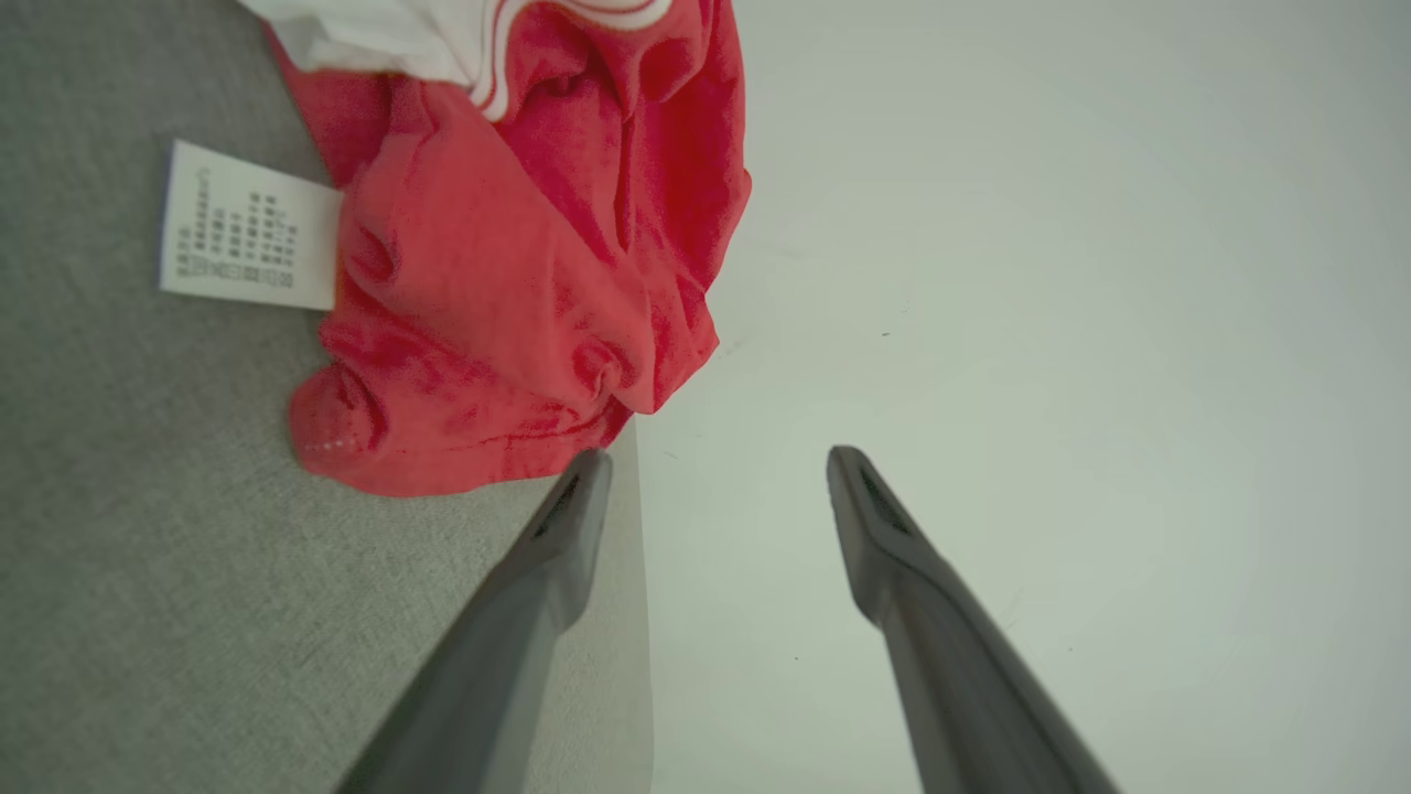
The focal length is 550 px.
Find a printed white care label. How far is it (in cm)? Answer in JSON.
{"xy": [248, 227], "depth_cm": 9.5}
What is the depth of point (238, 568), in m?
0.100
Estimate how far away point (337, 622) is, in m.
0.126
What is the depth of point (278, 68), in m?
0.102
